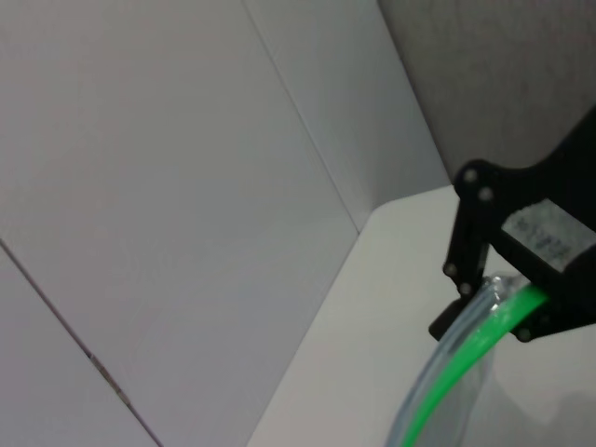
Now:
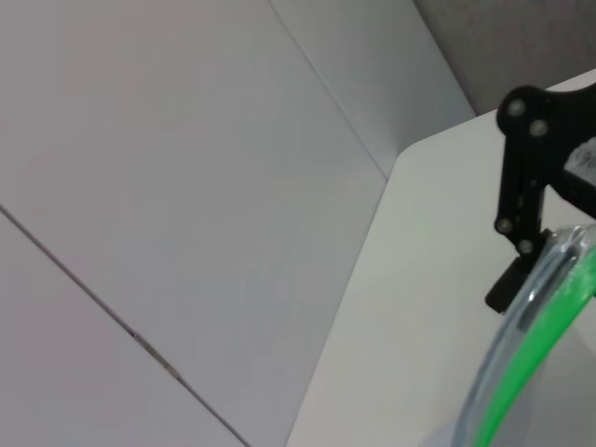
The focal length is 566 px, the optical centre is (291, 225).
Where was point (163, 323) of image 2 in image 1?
[121, 348]
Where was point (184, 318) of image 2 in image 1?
[143, 345]
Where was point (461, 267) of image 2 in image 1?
[418, 327]
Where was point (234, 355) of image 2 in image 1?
[186, 388]
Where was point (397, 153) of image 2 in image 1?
[371, 208]
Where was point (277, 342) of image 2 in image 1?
[231, 379]
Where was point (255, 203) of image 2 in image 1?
[228, 240]
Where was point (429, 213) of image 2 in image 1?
[394, 271]
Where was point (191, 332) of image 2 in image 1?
[147, 360]
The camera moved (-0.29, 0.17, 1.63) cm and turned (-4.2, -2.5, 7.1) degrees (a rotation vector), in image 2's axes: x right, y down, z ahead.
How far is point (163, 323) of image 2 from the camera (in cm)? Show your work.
Match in image 1: (121, 348)
Lens distortion: small
With the camera's turn undone = (121, 348) rotated by (4.2, 2.5, -7.1) degrees = (163, 322)
Parallax in y = 322 - 323 = -1 px, too small to triangulate
Depth: about 40.3 cm
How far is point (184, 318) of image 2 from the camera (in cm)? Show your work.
Match in image 1: (143, 345)
Lens distortion: small
With the camera's turn undone = (143, 345) rotated by (4.2, 2.5, -7.1) degrees = (184, 317)
Parallax in y = 317 - 318 = -1 px, too small to triangulate
Depth: about 41.9 cm
